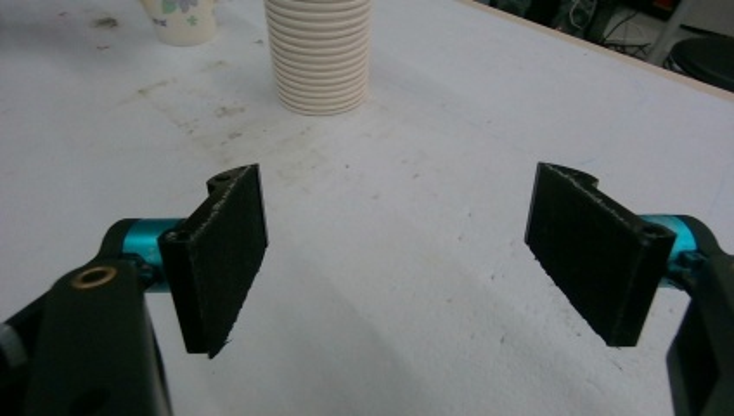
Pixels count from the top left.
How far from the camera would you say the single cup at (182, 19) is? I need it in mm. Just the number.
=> 331
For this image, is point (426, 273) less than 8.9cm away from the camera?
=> no
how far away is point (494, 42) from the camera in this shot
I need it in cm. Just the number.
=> 38.1
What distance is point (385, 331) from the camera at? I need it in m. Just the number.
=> 0.169
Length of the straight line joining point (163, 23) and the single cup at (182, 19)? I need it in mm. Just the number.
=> 17
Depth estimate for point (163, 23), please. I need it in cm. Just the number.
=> 33.1
